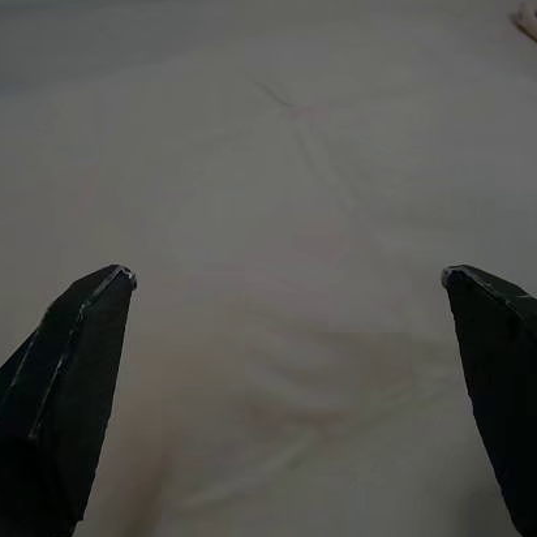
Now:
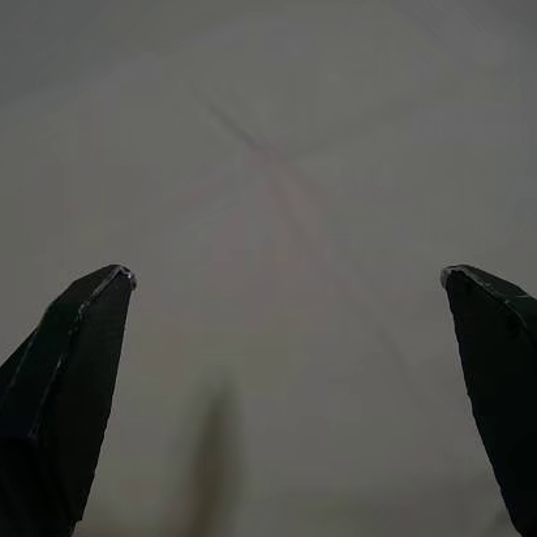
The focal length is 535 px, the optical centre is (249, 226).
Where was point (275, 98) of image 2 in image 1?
[297, 81]
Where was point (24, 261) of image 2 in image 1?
[109, 159]
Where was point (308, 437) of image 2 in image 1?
[293, 279]
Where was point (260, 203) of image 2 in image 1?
[276, 141]
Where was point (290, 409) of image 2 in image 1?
[282, 261]
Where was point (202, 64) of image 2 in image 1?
[246, 58]
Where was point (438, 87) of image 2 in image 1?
[422, 86]
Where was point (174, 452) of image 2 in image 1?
[199, 274]
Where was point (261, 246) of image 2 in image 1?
[274, 166]
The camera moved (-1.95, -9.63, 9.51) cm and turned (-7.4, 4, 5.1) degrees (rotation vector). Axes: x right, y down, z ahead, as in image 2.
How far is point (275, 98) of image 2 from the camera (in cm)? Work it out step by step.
In image 1: (297, 81)
Lens distortion: small
With the camera's turn undone = (297, 81) rotated by (7.4, -4, -5.1) degrees = (244, 2)
Shift in y = 2 - 98 = -96 px
Pixels from centre = 2 - 226 = -224 px
Depth = (focal length × move down - pixels from centre × move ahead) / shift = (535 × (-9.63) - (-224) × 9.51) / (-96) = (-5152.05 - (-2130.24)) / (-96) = -3021.81 / (-96) = 31.5 cm
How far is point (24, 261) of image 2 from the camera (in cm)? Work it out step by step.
In image 1: (109, 159)
Lens distortion: small
With the camera's turn undone = (109, 159) rotated by (7.4, -4, -5.1) degrees = (56, 100)
Shift in y = 100 - 261 = -161 px
Pixels from centre = 100 - 226 = -126 px
Depth = (focal length × move down - pixels from centre × move ahead) / shift = (535 × (-9.63) - (-126) × 9.51) / (-161) = (-5152.05 - (-1198.26)) / (-161) = -3953.79 / (-161) = 24.6 cm
